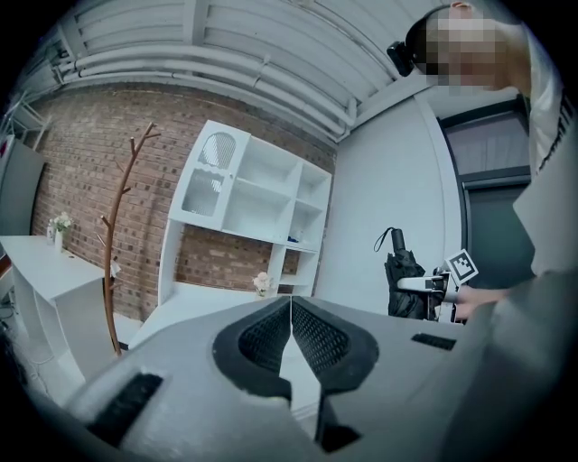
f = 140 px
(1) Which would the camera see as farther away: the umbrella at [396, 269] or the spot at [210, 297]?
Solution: spot at [210, 297]
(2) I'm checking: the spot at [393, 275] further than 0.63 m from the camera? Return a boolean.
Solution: False
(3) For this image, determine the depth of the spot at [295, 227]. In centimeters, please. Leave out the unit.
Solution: 117.8
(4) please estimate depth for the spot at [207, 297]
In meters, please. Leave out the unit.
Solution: 0.852
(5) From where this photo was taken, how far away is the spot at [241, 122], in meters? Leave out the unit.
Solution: 1.035
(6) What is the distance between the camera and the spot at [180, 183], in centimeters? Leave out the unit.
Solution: 59.5
